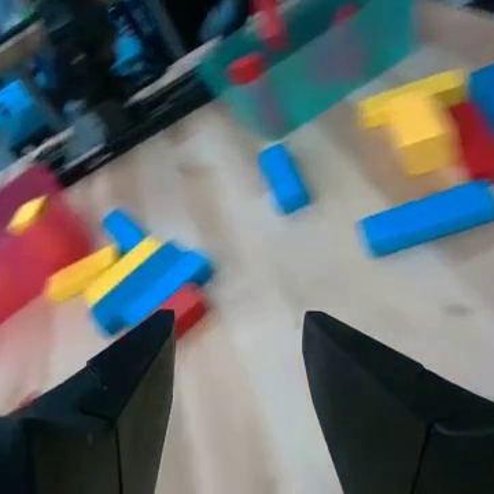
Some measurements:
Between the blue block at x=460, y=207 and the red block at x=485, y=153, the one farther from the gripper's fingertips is the red block.
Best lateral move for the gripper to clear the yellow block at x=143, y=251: right.
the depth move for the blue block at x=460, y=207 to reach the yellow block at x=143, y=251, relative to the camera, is farther
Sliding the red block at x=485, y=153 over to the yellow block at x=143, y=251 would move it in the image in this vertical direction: down.
